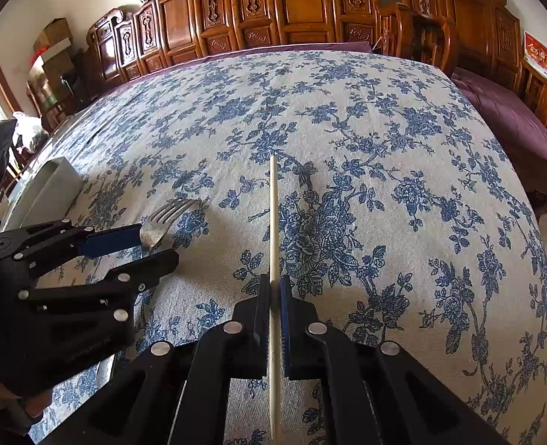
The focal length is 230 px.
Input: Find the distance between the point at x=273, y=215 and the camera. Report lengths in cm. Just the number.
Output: 15.2
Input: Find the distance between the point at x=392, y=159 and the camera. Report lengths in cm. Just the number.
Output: 17.8
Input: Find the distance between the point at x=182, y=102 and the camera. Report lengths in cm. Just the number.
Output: 32.2
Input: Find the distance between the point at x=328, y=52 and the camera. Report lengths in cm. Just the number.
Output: 38.1
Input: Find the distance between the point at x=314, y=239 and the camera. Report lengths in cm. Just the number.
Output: 14.8
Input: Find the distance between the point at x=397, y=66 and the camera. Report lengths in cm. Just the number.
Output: 31.6
